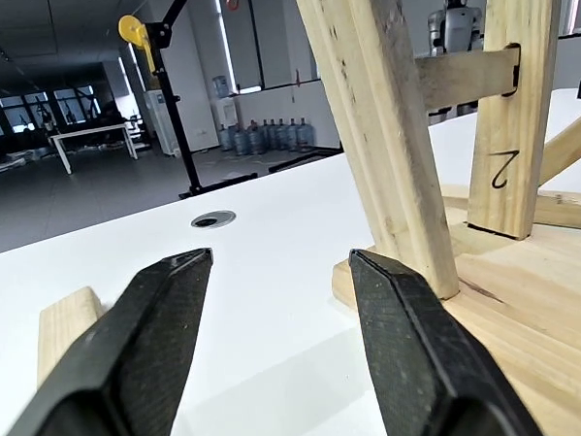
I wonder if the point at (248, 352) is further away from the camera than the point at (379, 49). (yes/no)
yes
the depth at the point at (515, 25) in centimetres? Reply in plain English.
Somewhere near 18.4 centimeters.
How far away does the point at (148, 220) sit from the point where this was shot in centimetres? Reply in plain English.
Roughly 41.2 centimeters from the viewpoint.
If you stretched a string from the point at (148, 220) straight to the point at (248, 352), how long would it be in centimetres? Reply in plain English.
About 30.3 centimeters.
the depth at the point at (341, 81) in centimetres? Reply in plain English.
12.8 centimeters or so.
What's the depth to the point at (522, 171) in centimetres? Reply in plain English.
Roughly 19.3 centimeters from the viewpoint.
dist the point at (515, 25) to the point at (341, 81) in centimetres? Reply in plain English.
Close to 14.0 centimeters.
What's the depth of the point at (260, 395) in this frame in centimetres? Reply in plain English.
It's roughly 15.0 centimeters from the lens.
